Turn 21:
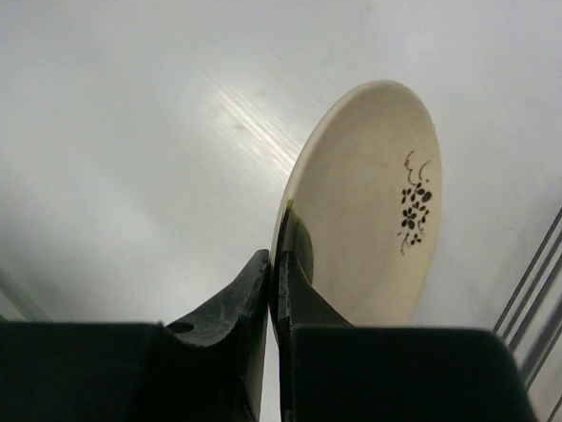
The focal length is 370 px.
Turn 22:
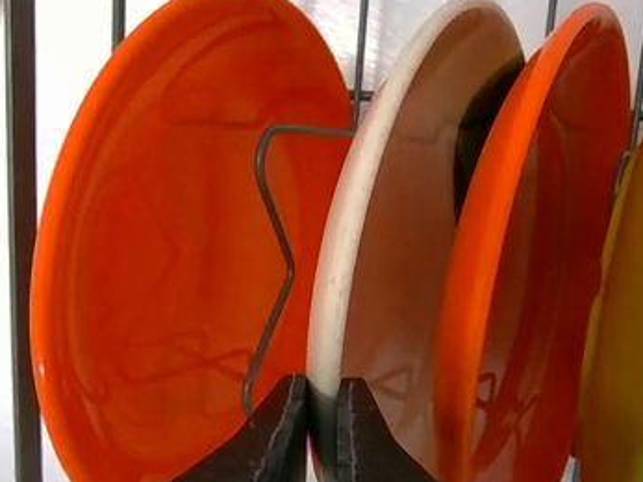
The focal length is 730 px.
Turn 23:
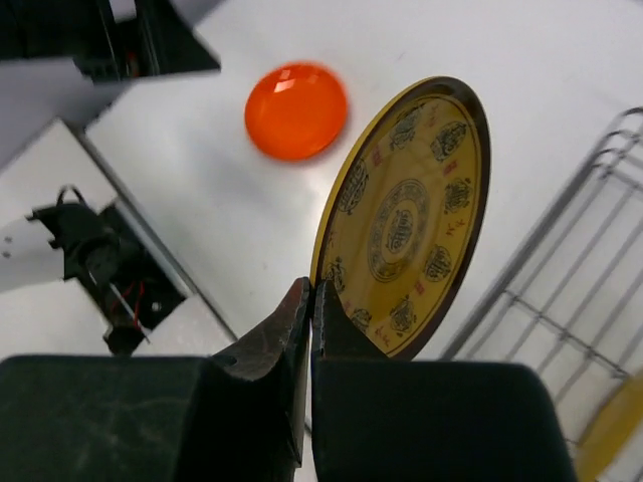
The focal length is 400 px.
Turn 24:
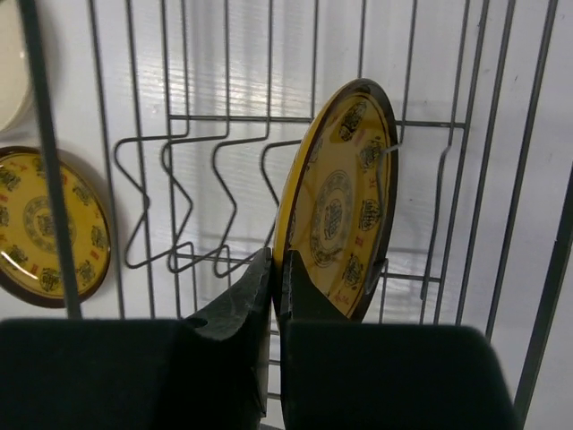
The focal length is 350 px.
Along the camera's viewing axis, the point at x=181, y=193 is 0.294 m out.
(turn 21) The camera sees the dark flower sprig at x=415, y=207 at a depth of 0.215 m.
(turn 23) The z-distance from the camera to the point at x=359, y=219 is 0.170 m.
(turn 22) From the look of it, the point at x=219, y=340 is 0.200 m from the camera.
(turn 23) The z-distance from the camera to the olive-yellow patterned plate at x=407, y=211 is 0.198 m.
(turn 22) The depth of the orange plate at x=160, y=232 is 0.176 m.
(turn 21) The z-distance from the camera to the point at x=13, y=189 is 0.392 m.
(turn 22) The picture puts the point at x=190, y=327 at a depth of 0.190 m.
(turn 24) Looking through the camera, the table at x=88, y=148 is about 0.298 m away.
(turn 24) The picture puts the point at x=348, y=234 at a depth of 0.211 m.
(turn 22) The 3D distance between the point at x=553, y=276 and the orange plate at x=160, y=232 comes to 0.126 m.
